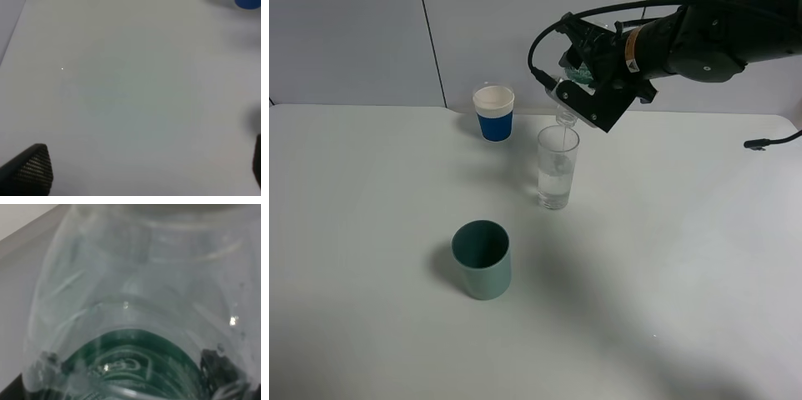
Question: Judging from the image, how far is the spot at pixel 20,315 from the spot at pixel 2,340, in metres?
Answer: It's about 0.028 metres.

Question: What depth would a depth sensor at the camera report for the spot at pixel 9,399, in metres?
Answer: It's roughly 0.094 metres from the lens.

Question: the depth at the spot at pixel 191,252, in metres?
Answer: 0.297 metres from the camera.

